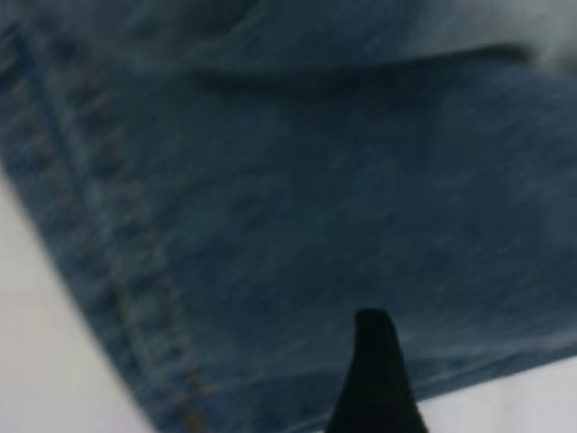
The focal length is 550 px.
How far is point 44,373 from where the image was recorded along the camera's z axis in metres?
0.200

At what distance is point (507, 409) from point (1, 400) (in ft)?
0.607

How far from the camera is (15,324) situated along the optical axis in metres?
0.197

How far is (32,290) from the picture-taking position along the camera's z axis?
0.195 meters

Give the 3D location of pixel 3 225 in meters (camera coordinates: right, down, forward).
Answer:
(-0.098, 0.001, 0.188)

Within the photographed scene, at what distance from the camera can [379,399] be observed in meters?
0.090

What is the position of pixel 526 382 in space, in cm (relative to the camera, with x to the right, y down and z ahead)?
(8.6, 6.0, 20.7)

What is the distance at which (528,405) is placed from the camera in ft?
0.682

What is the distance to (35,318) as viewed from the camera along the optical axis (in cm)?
19.7

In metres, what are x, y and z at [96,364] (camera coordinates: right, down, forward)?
(-0.071, 0.051, 0.200)

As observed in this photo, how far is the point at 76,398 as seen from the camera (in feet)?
0.662

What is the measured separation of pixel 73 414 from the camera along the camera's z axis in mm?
202

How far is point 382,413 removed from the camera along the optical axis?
0.086 metres
